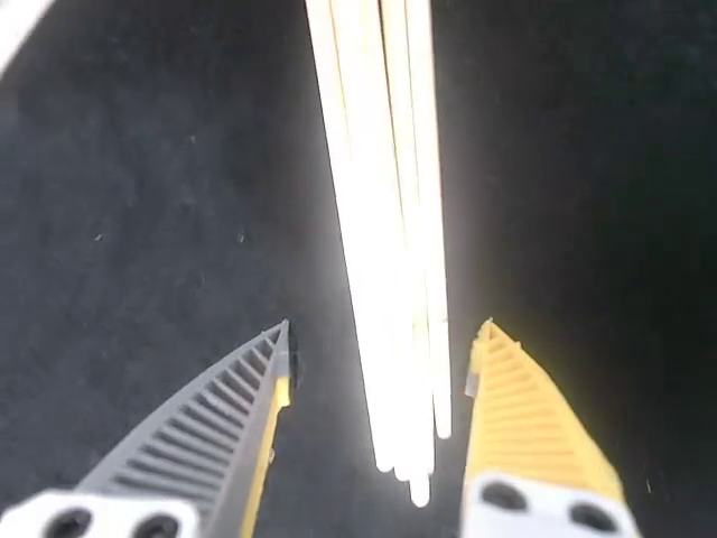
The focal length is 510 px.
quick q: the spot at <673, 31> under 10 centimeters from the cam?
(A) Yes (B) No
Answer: B
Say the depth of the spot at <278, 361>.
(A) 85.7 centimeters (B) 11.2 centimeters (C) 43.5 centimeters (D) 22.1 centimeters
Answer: B
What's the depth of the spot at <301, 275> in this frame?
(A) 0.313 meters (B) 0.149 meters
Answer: B
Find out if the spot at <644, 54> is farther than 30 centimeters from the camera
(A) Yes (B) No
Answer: B
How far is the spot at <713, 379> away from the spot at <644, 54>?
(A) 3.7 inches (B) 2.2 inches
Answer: A
